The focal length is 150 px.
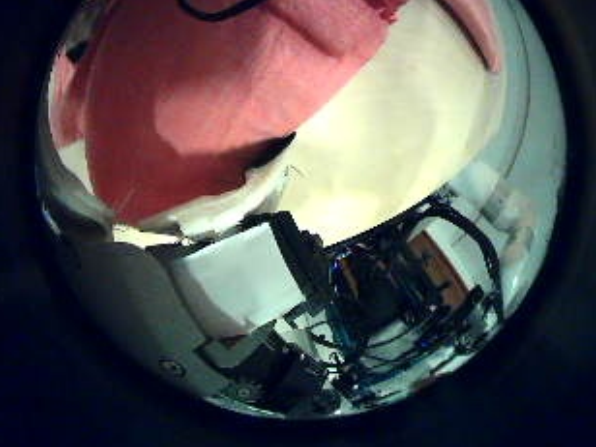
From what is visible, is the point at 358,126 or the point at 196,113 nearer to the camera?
the point at 196,113

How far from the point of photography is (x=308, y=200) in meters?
0.092

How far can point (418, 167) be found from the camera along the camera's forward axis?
100mm

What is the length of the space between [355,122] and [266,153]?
0.150 ft

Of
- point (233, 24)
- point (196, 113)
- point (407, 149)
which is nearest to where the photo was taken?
point (233, 24)

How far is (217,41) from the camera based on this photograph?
17 mm

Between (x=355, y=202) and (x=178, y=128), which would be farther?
(x=355, y=202)

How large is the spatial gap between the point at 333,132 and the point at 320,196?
4.2 centimetres

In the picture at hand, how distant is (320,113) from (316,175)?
3.4 cm

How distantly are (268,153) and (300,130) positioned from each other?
0.018m

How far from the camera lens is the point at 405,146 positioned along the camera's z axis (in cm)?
7.6

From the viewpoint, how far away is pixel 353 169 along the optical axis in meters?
0.080

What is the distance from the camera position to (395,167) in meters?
0.090

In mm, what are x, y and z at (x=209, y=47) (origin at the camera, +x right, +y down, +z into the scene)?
(-31, -50, 18)

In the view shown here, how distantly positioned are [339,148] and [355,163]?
0.055 ft

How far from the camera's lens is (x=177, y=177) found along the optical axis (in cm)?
5.7

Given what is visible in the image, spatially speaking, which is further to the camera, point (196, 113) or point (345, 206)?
point (345, 206)

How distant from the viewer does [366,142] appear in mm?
66

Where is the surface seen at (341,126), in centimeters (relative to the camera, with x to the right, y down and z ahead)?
(2.1, -4.3, 5.6)

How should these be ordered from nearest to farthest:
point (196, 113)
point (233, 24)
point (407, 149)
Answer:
point (233, 24), point (196, 113), point (407, 149)

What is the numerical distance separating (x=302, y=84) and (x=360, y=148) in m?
0.048

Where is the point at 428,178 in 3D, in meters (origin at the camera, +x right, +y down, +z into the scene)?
(0.143, -0.031, 0.123)

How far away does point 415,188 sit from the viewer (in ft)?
0.412
